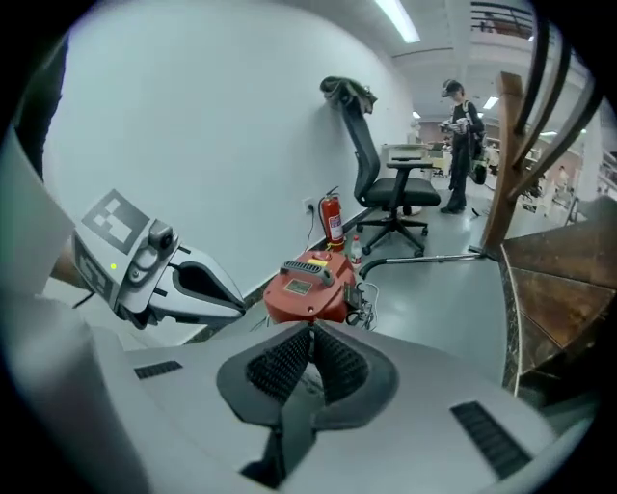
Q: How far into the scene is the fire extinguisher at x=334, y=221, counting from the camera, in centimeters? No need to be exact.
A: 107 centimeters.
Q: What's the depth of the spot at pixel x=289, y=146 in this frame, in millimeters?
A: 785 millimeters.
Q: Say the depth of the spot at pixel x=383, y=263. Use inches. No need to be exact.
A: 38 inches.
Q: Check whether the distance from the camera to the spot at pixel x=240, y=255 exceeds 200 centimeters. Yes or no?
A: No.
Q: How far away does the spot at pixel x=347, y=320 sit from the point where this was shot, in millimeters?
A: 336 millimeters.
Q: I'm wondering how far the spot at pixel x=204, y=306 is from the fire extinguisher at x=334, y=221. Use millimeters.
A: 1017 millimeters.
